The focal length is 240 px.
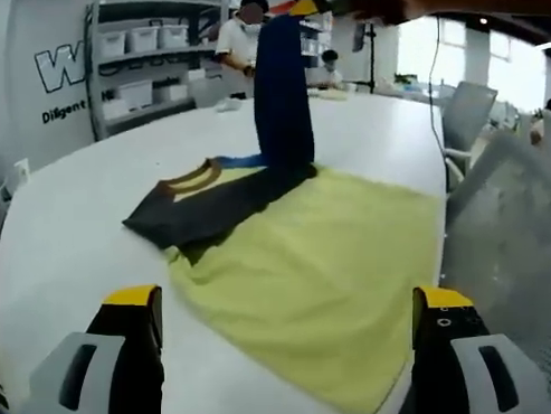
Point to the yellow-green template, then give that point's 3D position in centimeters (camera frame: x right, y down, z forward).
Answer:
(315, 281), at (4.0, 7.6, 23.2)

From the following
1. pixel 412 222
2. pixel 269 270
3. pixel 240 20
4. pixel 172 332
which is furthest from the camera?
pixel 240 20

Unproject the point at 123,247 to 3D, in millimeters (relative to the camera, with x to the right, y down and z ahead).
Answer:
(-209, 60, 275)

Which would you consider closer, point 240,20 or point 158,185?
point 158,185

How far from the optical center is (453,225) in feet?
1.05

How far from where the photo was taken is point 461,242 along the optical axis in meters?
0.26

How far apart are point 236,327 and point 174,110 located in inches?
109.89

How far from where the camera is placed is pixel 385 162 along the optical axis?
48.6 cm

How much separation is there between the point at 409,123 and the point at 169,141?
92.3cm

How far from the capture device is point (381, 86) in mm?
2947

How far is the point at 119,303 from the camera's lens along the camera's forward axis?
0.268 feet

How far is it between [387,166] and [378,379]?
0.43 metres

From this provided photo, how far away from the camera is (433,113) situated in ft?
3.68

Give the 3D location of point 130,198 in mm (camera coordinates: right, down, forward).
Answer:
(-272, -9, 385)

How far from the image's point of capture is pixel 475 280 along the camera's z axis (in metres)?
0.18

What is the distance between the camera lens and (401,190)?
375 mm

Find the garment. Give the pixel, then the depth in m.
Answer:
(222,205), 0.349 m

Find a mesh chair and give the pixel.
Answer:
[539,253]

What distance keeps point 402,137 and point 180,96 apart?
7.470ft

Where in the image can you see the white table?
(65,241)

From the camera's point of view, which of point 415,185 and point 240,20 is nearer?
point 415,185
